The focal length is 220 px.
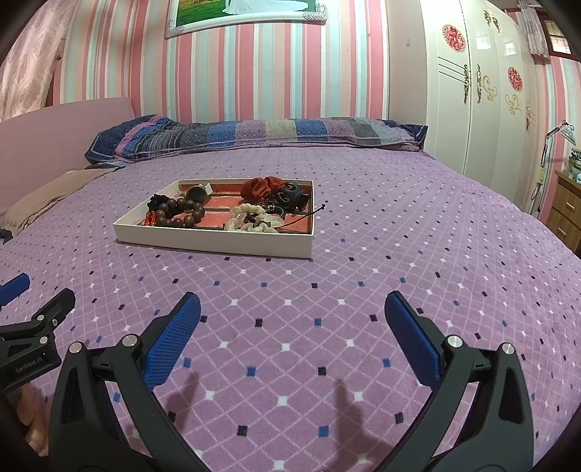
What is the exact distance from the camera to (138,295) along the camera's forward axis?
0.686 ft

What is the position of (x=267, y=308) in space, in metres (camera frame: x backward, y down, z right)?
(-0.205, 0.074, -0.021)

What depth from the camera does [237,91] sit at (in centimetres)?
151.9

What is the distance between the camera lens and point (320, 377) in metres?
0.141

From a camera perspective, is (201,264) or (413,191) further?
(413,191)

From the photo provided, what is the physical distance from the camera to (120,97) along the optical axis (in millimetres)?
1290

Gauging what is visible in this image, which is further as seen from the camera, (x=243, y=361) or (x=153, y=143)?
(x=153, y=143)

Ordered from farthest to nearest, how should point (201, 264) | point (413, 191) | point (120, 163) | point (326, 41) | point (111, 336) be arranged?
1. point (326, 41)
2. point (120, 163)
3. point (413, 191)
4. point (201, 264)
5. point (111, 336)

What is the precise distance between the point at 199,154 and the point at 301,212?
0.877 metres

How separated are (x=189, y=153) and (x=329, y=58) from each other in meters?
1.329

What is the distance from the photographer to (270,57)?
4.545 ft

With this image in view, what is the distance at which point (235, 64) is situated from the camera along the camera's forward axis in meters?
1.399

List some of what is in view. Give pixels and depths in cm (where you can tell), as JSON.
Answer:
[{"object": "white wardrobe", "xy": [483, 90]}, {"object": "brown bead bracelet", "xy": [180, 214]}, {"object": "red scrunchie", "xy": [258, 189], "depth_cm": 42.0}, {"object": "cream scrunchie", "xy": [250, 221], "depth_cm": 34.9}]

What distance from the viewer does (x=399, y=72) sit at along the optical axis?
125.3cm

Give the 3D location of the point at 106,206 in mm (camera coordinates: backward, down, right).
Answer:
(-475, -71, -516)

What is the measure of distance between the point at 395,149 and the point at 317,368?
1323 mm

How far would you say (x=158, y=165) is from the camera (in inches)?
35.27

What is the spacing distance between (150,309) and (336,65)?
1942 millimetres
